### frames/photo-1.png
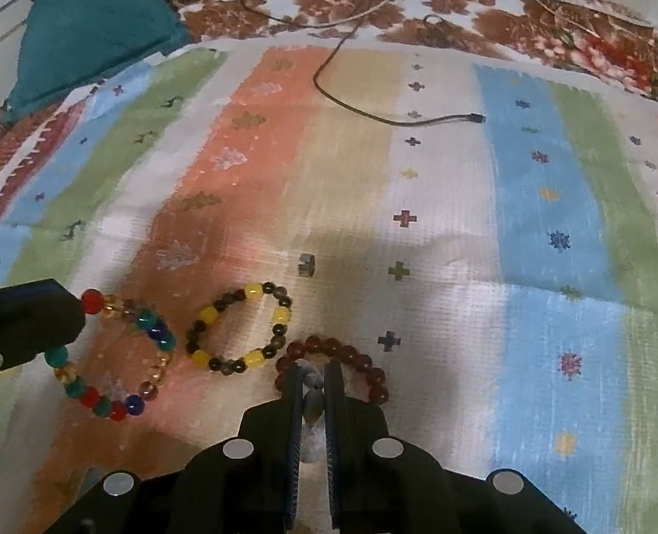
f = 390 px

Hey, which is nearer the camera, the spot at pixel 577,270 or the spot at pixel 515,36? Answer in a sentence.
The spot at pixel 577,270 is the nearer one.
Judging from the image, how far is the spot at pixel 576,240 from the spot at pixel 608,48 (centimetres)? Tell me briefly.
roughly 56.2 centimetres
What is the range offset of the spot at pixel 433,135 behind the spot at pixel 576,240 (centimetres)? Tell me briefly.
About 9.3 centimetres further away.
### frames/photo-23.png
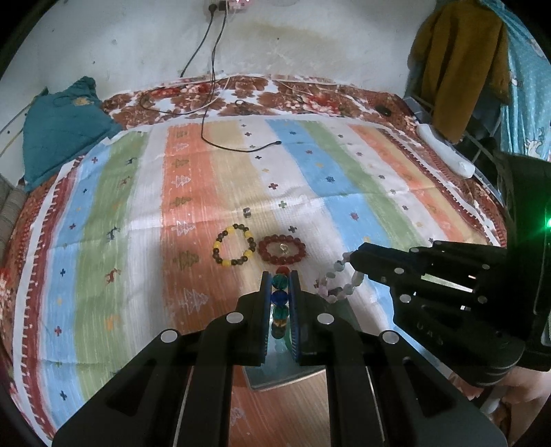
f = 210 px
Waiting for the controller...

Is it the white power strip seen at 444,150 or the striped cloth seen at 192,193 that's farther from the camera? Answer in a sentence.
The white power strip is the more distant one.
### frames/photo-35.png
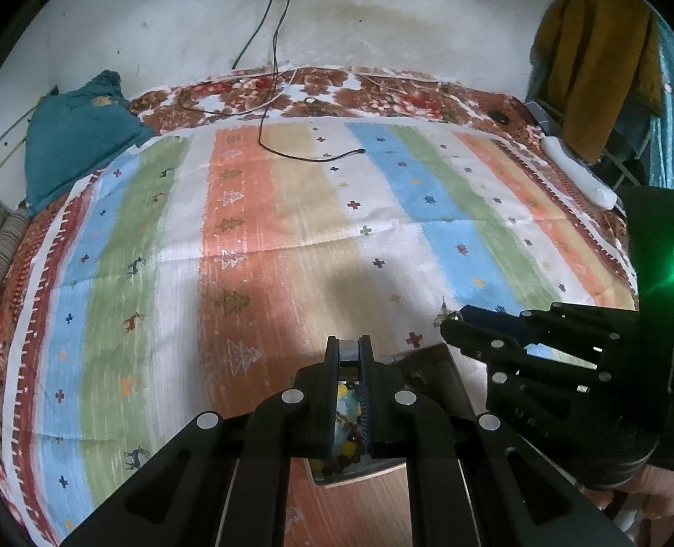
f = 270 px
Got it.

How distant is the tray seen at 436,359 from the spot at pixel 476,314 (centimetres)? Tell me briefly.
Best guess: 8.4 centimetres.
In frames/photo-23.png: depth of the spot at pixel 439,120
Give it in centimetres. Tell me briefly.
Around 78.6 centimetres.
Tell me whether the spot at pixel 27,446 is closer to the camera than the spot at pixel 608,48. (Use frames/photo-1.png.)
yes
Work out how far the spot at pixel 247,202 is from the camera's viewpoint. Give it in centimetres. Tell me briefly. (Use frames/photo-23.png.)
Roughly 40.6 centimetres from the viewpoint.
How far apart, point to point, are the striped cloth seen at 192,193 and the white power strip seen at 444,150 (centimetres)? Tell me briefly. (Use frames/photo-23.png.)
Somewhere around 111.5 centimetres.
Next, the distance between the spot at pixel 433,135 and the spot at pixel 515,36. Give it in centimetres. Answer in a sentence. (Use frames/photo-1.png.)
It comes to 38.6 centimetres.
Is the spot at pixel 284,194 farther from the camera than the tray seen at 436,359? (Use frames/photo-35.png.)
yes
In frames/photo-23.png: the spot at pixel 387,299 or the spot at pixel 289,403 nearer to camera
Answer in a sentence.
It's the spot at pixel 289,403.
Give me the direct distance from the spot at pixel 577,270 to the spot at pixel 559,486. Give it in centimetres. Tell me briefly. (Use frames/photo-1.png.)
About 17.8 centimetres, straight-line.
